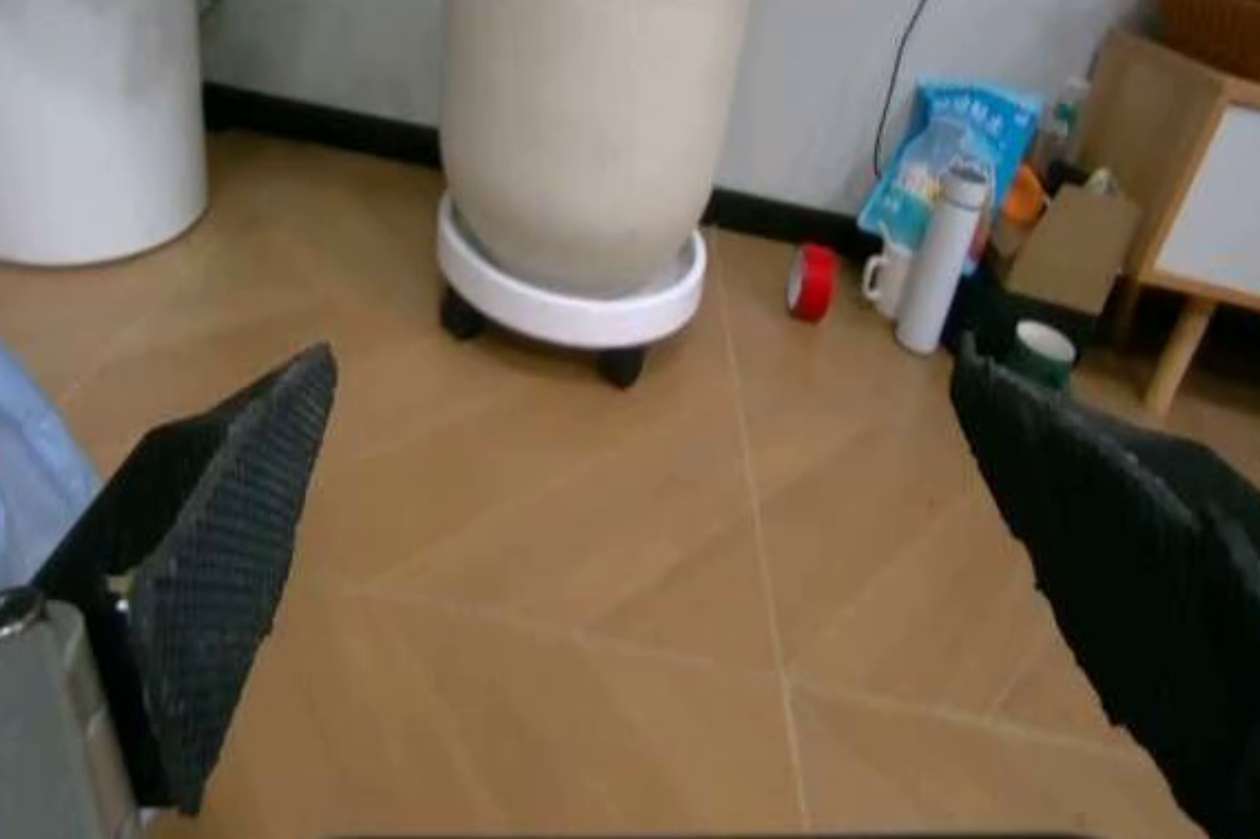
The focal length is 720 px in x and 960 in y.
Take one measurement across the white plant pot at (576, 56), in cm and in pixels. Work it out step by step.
Real size ≈ 35.3 cm
Opposite edges: (447, 54), (737, 59)
Size in the image = sqrt((737 - 447)^2 + (59 - 54)^2) = 290 px
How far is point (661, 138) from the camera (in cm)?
84.0
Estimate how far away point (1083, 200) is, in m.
1.052
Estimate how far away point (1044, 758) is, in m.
0.679
